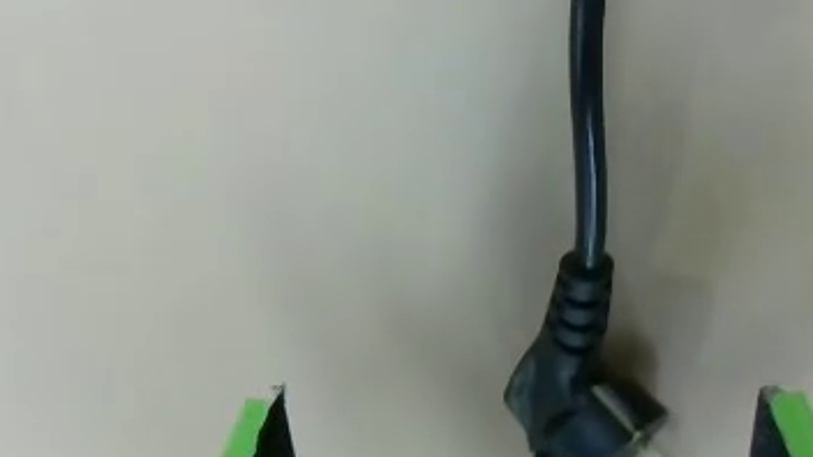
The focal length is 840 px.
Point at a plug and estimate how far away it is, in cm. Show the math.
Location: (587, 418)
Edges: (523, 428), (640, 385)
Size in the image = √((640 − 523)² + (428 − 385)²) = 125 px
Physical size ≈ 3.1 cm
Distance = focal length × physical size / size in the image = 840 × 3.1 / 125 = 20.8 cm
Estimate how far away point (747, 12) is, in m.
0.202
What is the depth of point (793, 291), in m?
0.212
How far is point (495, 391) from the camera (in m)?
0.226
